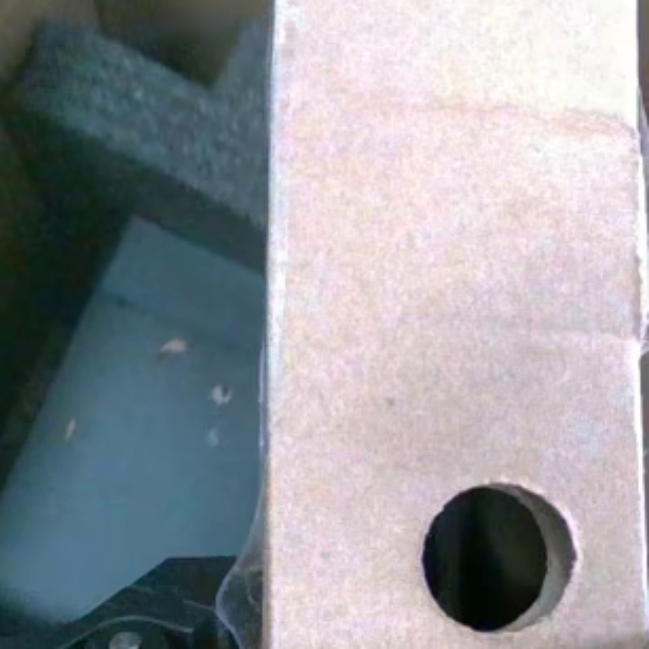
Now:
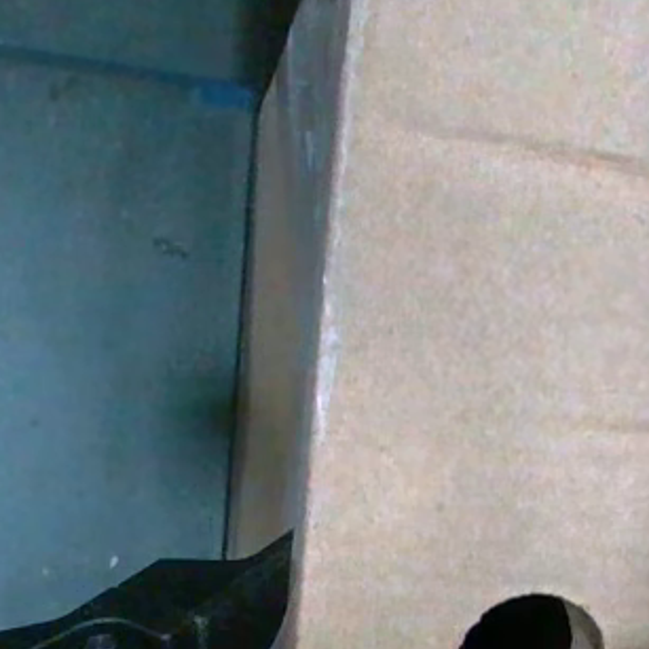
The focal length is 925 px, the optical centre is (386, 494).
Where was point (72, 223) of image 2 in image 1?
hidden
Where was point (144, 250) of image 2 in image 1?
hidden
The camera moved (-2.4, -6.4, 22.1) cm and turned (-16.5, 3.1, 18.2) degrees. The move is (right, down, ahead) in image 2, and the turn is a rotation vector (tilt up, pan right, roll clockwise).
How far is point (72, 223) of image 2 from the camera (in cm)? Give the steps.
In image 1: hidden, so can't triangulate
Depth: about 23.2 cm
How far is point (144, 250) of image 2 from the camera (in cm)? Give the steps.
In image 1: hidden, so can't triangulate
Depth: about 23.8 cm
